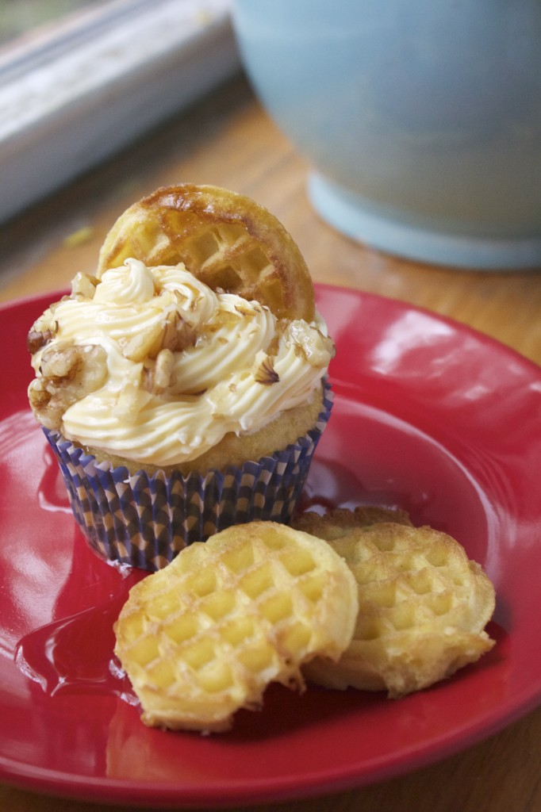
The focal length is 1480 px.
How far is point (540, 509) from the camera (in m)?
0.379
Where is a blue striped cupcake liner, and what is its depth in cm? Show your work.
Position in the image: (179, 498)
Edge pixels: (74, 515), (306, 476)
Size in the image = √((306 - 74)² + (515 - 476)²) = 235 px
Real size ≈ 5.9 cm
Depth = focal length × real size / size in the image = 1480 × 5.9 / 235 = 37.2 cm
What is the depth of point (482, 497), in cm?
39.2
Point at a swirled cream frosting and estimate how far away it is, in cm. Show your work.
Position in the image: (167, 364)
Edge pixels: (33, 364), (328, 364)
Size in the image = 328 - 33 = 295 px
Real size ≈ 7.0 cm
Depth = focal length × real size / size in the image = 1480 × 7.0 / 295 = 35.1 cm
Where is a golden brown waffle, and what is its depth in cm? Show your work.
Position in the image: (232, 622)
Edge pixels: (132, 683), (343, 561)
Size in the image = √((343 - 132)² + (683 - 561)²) = 244 px
Real size ≈ 5.4 cm
Depth = focal length × real size / size in the image = 1480 × 5.4 / 244 = 32.8 cm
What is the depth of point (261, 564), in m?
0.337
